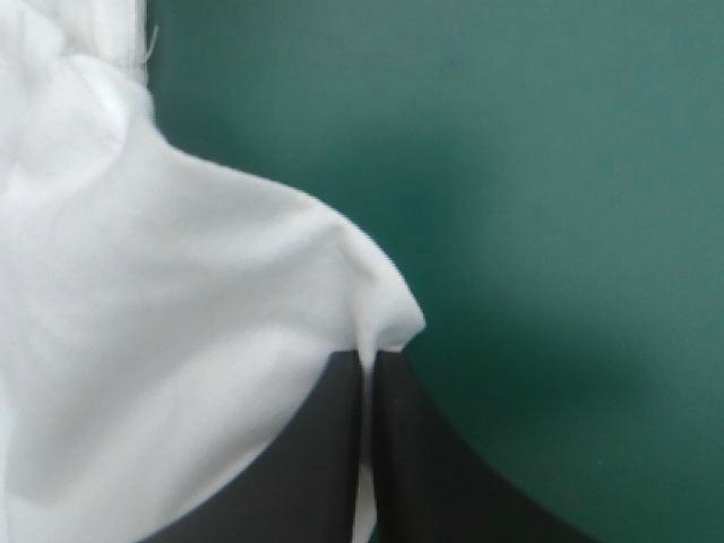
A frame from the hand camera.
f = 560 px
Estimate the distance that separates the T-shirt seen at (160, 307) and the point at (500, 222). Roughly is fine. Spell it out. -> Three inches
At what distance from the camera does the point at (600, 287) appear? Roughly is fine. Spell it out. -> Five inches
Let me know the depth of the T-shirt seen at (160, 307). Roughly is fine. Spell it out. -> Five inches
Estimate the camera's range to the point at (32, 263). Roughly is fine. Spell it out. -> Five inches
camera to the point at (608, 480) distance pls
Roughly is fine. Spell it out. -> Five inches
